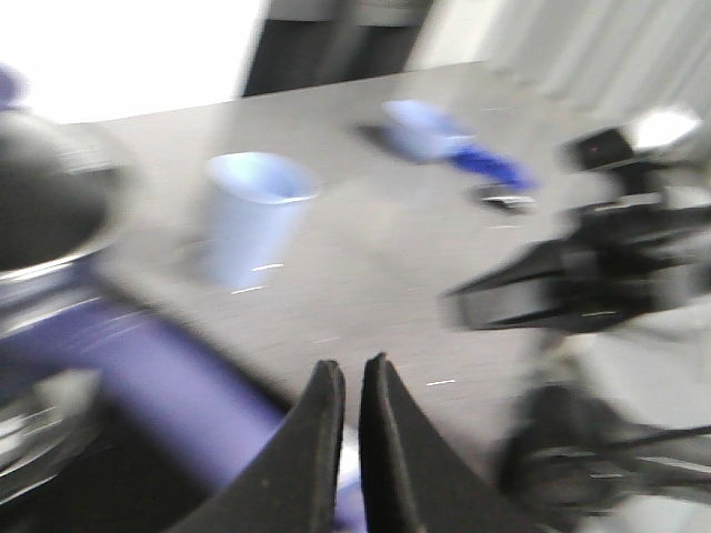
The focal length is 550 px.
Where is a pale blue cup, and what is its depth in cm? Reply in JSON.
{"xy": [250, 212], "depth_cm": 46.4}
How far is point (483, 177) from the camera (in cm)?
110.8
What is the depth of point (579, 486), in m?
0.423
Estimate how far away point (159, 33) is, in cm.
71.3
